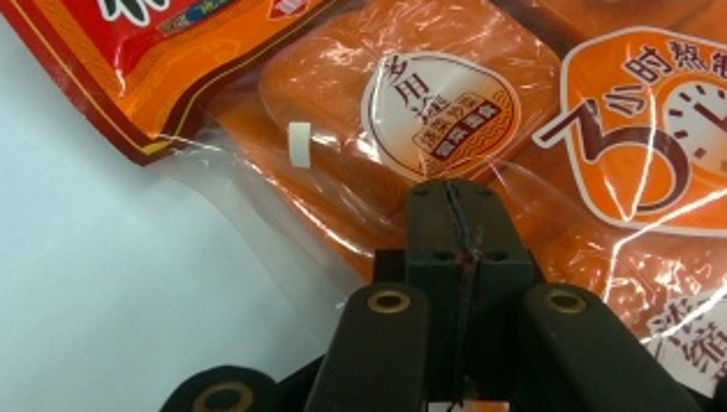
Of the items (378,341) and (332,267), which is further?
(332,267)

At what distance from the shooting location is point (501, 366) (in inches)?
3.01

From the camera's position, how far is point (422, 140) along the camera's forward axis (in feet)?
0.33

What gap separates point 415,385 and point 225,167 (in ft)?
0.22

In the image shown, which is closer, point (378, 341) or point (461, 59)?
point (378, 341)

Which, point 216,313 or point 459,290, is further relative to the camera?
point 216,313

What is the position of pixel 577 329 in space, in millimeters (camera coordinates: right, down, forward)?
(28, 16, 63)

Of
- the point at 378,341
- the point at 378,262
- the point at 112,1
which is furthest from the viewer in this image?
the point at 112,1

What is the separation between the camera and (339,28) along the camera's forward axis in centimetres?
11.5

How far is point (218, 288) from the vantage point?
0.387ft

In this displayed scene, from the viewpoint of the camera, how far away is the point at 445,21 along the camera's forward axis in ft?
0.37

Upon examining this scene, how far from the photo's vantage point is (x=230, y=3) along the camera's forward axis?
130mm

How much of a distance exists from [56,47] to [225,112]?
51 millimetres

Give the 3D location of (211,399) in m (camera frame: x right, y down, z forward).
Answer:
(-0.018, 0.023, 0.060)

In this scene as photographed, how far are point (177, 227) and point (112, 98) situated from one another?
0.117ft

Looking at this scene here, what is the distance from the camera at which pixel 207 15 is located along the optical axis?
0.13 metres

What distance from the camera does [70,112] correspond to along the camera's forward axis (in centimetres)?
13.9

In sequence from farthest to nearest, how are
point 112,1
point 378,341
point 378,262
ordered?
point 112,1 > point 378,262 > point 378,341

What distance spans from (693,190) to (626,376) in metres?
0.06

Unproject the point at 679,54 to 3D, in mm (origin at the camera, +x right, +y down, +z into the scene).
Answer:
(74, -35, 112)

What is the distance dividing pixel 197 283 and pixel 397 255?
2.14 inches

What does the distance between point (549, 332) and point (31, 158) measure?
13.3 cm

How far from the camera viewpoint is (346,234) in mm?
101
